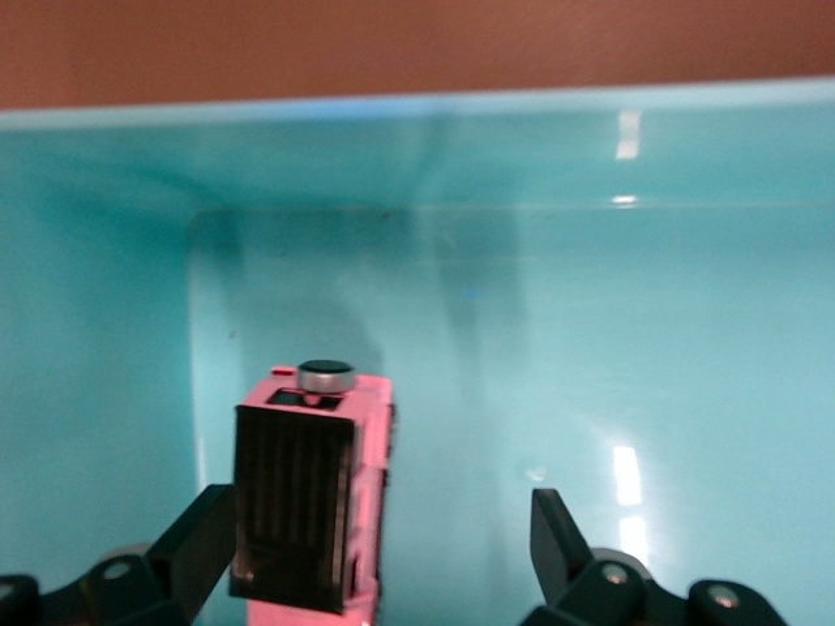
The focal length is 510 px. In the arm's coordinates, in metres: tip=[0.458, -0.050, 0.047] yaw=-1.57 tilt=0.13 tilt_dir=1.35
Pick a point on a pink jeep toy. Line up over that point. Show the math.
Pink jeep toy: at (312, 502)
Where the gripper would land: (403, 460)
Error right in the image ≈ -0.021 m
Error up in the image ≈ 0.003 m
Image right, in the arm's axes = (cos(yaw), sin(yaw)) = (cos(-1.57), sin(-1.57)) = (0.001, -1.000)
Image up, in the arm's axes = (-sin(yaw), cos(yaw)) = (1.000, 0.001)
Move = error right × image right + error up × image up = -0.021 × (0.001, -1.000) + 0.003 × (1.000, 0.001) = (0.003, 0.021) m
Goal = tip + move = (0.458, -0.050) + (0.003, 0.021) = (0.461, -0.029) m
Length of the move = √(0.003² + 0.021²) = 0.021 m
Lined up to begin with (within 0.02 m)? 0.021 ≥ 0.02, so no
